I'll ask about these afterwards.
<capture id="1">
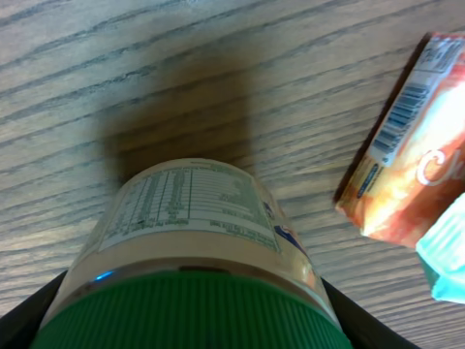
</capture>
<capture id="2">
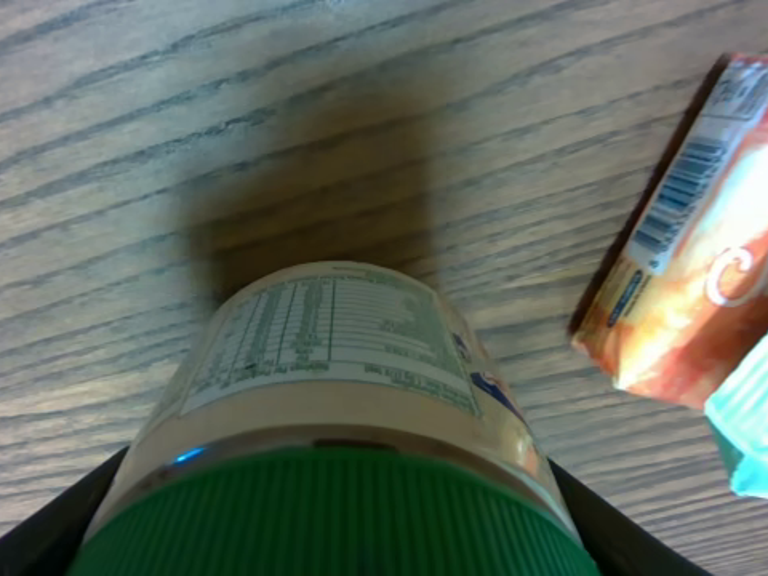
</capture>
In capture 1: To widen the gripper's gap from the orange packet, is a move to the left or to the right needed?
Left.
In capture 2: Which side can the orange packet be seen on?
Right.
